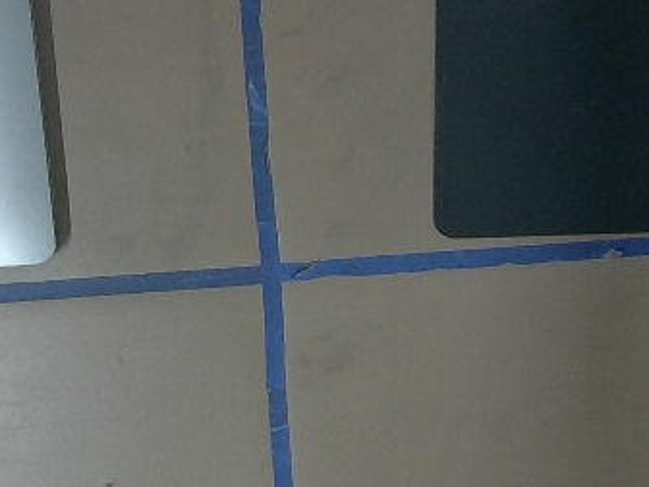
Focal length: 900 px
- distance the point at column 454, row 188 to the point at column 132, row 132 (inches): 6.5
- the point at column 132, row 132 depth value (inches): 17.3
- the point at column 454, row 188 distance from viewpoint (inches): 18.1
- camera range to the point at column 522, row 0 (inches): 17.5
